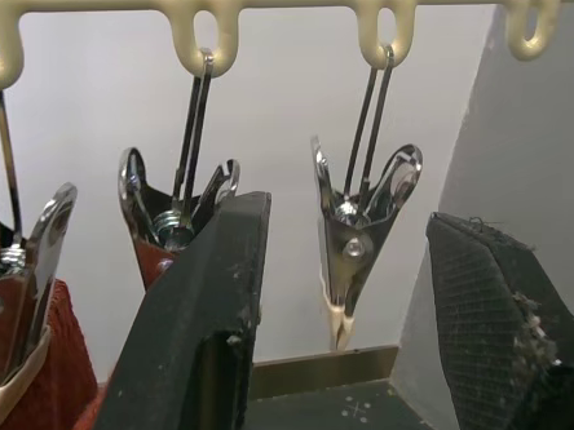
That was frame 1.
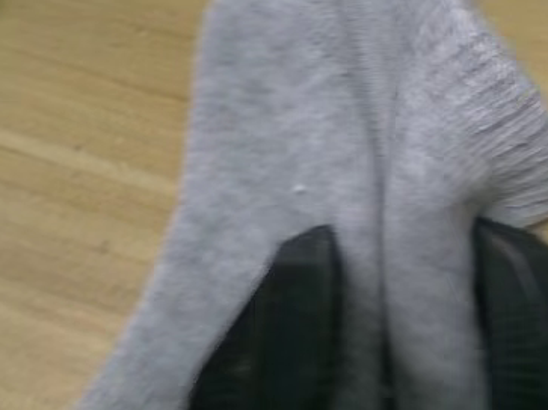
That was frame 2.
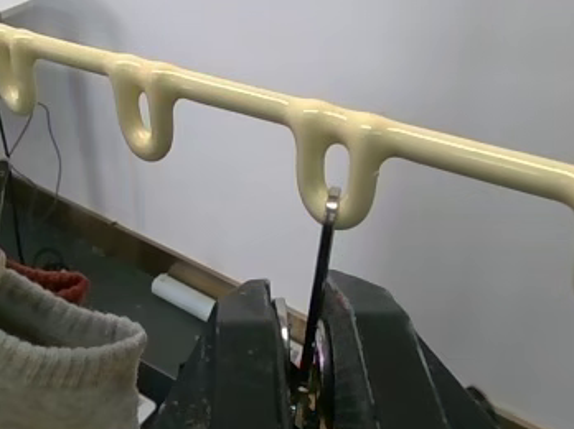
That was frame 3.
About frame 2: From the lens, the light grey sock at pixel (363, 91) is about 11 cm away.
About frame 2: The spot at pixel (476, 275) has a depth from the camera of 9 cm.
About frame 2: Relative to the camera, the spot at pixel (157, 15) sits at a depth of 14 cm.
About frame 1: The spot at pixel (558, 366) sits 6 cm from the camera.
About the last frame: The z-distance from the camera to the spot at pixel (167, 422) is 7 cm.
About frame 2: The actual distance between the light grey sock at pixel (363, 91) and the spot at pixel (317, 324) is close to 5 cm.
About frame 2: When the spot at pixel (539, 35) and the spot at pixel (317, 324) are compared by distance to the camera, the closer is the spot at pixel (317, 324).
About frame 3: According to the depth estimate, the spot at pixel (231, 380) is 7 cm from the camera.
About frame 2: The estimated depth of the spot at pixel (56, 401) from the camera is 11 cm.
